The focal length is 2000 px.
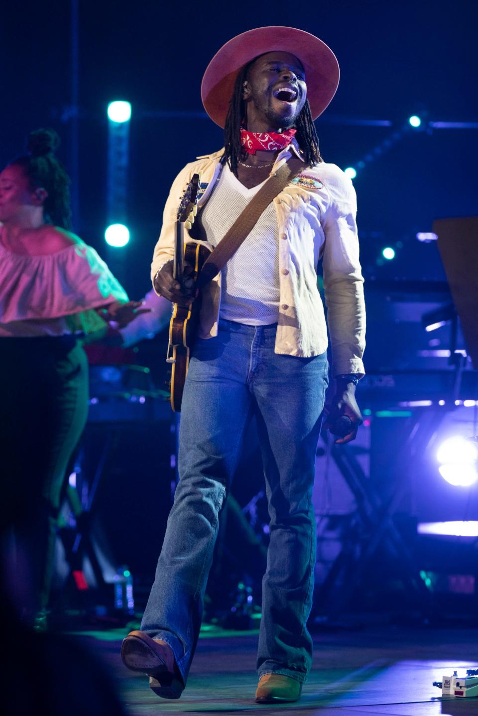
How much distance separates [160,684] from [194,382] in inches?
42.3

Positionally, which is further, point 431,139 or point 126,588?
point 431,139

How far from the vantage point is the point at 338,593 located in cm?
1059

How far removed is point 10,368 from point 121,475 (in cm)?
332

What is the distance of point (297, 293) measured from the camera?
20.0ft

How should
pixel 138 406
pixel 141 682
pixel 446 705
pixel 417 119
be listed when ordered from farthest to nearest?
pixel 417 119 > pixel 138 406 > pixel 141 682 > pixel 446 705

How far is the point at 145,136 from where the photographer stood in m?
17.2

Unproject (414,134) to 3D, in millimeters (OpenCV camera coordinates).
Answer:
(1431, -1825, 16375)

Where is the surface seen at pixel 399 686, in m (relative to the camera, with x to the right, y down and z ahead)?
(0.51, 1.04, 6.35)

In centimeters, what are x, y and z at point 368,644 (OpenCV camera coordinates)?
(58, 129, 900)

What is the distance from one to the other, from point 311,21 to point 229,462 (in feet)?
32.9

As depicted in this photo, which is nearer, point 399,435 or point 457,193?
point 399,435

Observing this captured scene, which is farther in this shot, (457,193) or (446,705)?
(457,193)

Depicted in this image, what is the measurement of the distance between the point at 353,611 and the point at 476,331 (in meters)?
4.82

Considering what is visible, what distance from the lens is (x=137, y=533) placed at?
11.5m

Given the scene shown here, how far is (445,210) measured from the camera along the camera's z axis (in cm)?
1667

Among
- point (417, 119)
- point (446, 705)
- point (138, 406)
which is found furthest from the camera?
point (417, 119)

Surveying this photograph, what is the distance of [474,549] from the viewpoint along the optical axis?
35.6 ft

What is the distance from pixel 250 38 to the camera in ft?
21.7

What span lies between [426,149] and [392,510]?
654 centimetres

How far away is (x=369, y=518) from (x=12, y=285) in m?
2.89

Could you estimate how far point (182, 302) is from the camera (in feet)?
19.7

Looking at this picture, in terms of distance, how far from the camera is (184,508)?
5711 mm
